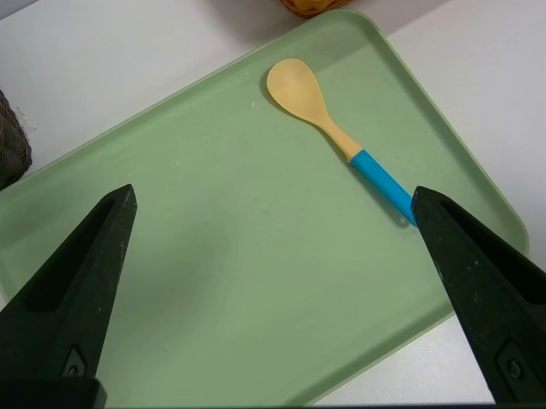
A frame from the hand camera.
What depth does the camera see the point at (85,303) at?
About 0.078 m.

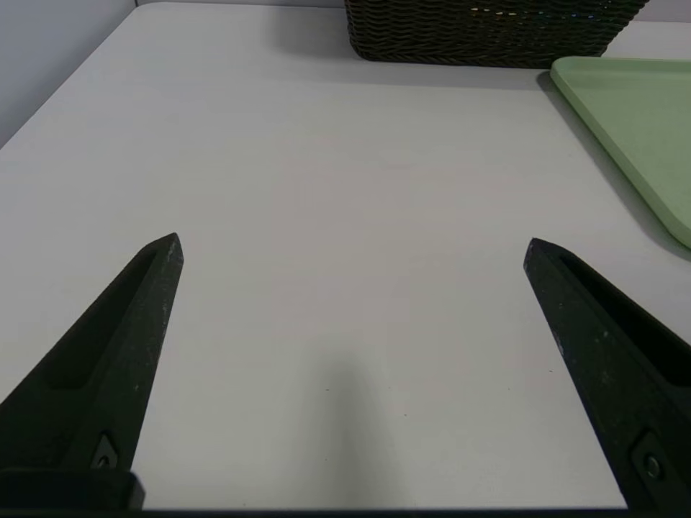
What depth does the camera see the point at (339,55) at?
About 0.449 m.

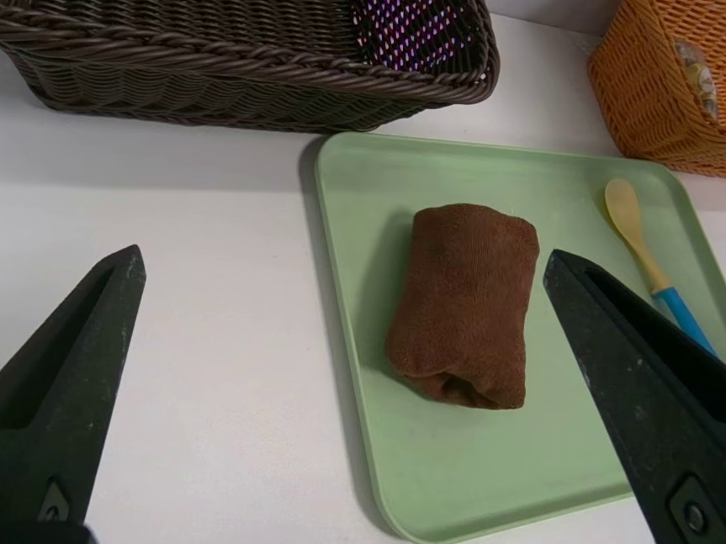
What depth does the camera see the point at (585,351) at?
About 0.112 m.

